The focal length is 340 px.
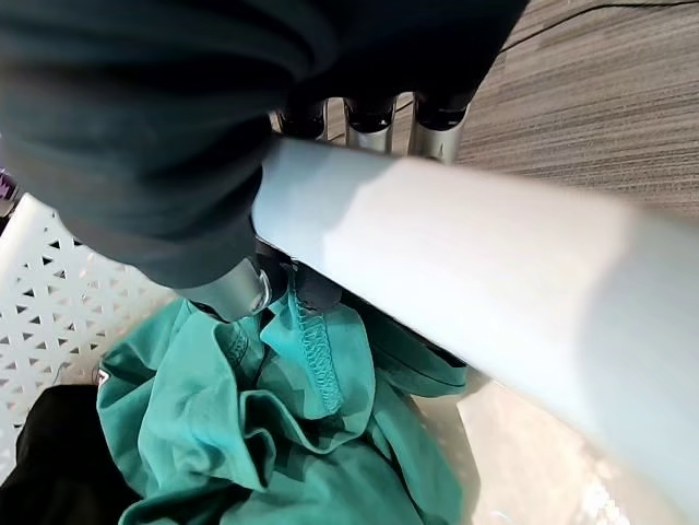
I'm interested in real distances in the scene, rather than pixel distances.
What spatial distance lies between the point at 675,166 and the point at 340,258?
70.1 centimetres

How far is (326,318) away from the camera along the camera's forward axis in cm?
11.9

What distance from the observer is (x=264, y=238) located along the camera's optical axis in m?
0.083

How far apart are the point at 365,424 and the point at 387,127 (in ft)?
0.365

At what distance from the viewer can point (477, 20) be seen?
0.064 meters

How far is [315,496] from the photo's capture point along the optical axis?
0.137 meters

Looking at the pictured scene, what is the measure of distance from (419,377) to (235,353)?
82 millimetres

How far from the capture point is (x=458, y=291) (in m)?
0.059

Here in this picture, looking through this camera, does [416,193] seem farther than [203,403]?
No

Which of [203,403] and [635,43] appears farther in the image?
[635,43]

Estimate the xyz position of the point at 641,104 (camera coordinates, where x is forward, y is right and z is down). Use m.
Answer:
(0.572, 0.516, -0.292)

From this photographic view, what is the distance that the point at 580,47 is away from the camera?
674mm

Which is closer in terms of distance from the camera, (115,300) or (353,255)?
(353,255)

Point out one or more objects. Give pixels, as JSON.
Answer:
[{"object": "teal cloth", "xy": [283, 438]}]

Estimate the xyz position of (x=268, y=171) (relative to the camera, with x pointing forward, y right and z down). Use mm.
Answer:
(76, -14, -24)

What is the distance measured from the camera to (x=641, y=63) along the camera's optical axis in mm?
589

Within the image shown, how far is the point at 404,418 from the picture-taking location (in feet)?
0.506

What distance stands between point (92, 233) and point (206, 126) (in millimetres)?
27
